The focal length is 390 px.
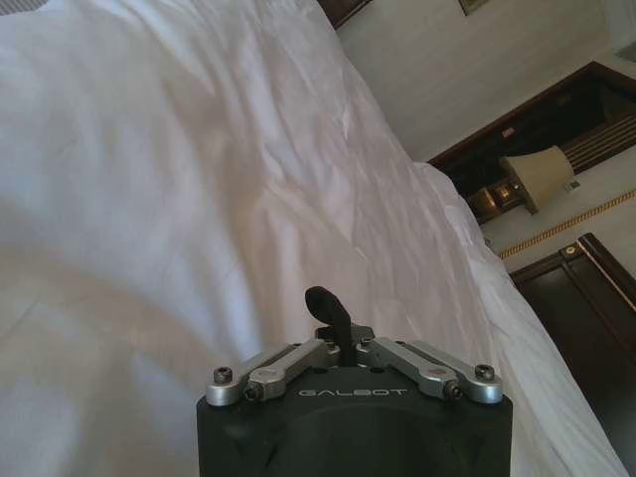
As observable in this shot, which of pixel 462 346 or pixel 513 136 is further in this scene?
pixel 513 136

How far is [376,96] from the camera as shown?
3.425 meters

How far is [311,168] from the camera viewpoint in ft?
1.379

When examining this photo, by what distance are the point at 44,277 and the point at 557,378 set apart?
1.157 m

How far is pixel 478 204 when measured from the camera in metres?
2.637

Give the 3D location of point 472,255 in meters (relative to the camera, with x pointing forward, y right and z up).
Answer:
(1.349, 0.525, -0.040)

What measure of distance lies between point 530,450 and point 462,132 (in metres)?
3.412

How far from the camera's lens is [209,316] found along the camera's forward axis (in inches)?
7.75

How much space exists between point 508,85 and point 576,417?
3236 mm

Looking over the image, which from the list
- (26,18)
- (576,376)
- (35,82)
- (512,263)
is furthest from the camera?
(512,263)

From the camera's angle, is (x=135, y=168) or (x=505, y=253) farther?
(x=505, y=253)

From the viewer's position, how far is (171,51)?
0.288 m

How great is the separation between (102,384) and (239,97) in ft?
0.928

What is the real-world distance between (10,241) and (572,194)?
2.992 metres

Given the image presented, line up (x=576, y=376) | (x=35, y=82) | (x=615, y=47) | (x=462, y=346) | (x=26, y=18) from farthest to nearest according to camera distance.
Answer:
(x=615, y=47) → (x=576, y=376) → (x=462, y=346) → (x=26, y=18) → (x=35, y=82)

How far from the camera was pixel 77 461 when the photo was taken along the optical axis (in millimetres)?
118

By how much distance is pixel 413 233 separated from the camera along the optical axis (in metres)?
0.738

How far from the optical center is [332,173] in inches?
17.80

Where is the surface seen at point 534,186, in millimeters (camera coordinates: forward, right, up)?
(2401, 1317, 357)

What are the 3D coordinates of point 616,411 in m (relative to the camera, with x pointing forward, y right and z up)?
(1.682, 1.279, -0.724)

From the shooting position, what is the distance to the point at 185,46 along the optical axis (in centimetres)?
30.5

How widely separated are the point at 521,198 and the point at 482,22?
154.9 cm

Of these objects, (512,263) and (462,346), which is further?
(512,263)
